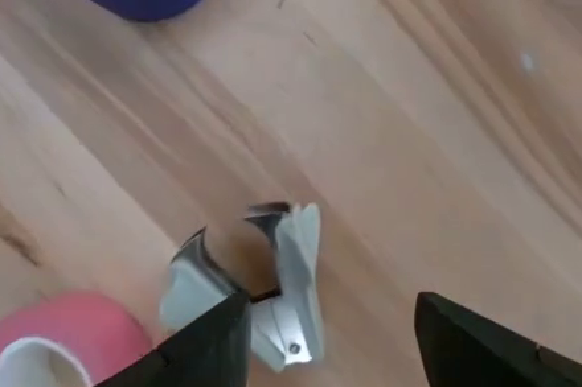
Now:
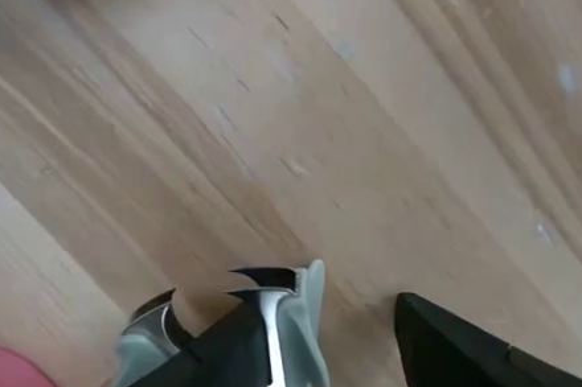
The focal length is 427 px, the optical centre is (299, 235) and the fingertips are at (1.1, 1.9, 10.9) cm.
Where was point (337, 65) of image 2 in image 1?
[353, 67]
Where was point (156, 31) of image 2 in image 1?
[219, 52]
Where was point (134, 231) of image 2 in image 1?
[196, 197]
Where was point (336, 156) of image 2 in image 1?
[352, 134]
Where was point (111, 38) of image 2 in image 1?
[187, 60]
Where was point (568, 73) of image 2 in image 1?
[528, 59]
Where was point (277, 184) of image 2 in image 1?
[306, 156]
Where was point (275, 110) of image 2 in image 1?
[306, 102]
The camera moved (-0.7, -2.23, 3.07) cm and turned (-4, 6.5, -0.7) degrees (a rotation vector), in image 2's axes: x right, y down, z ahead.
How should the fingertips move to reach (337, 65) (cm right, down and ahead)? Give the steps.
Match in image 1: (353, 67)
Lens distortion: small
Corrected for the turn = (353, 67) rotated by (4, -6.5, 0.7) degrees = (307, 33)
Shift in y = 33 - 65 = -32 px
Pixels from centre = 33 - 235 = -202 px
Depth = (focal length · move down - pixels from centre · move ahead) / shift = (427 · (-2.23) - (-202) · 3.07) / (-32) = (-952.21 - (-620.14)) / (-32) = -332.07 / (-32) = 10.4 cm
Right of the camera = (x - centre x) · depth / focal length = (337 - 299) · 10.4 / 427 = 0.9 cm
Down from the camera = (y - centre y) · depth / focal length = (65 - 235) · 10.4 / 427 = -4.1 cm
Offset = (right, down, depth) - fingertips = (0.9, -4.1, 10.4) - (1.1, 1.9, 10.9) = (-0.2, -6.0, -0.5) cm
If I closed now, would that point be between the fingertips? no
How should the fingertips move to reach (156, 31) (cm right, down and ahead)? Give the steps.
Match in image 1: (219, 52)
Lens distortion: small
Corrected for the turn = (219, 52) rotated by (4, -6.5, 0.7) degrees = (166, 8)
Shift in y = 8 - 31 = -23 px
Pixels from centre = 8 - 235 = -227 px
Depth = (focal length · move down - pixels from centre · move ahead) / shift = (427 · (-2.23) - (-227) · 3.07) / (-23) = (-952.21 - (-696.89)) / (-23) = -255.32 / (-23) = 11.1 cm
Right of the camera = (x - centre x) · depth / focal length = (156 - 299) · 11.1 / 427 = -3.7 cm
Down from the camera = (y - centre y) · depth / focal length = (31 - 235) · 11.1 / 427 = -5.3 cm
Offset = (right, down, depth) - fingertips = (-3.7, -5.3, 11.1) - (1.1, 1.9, 10.9) = (-4.8, -7.2, 0.2) cm
If I closed now, would that point be between the fingertips? no
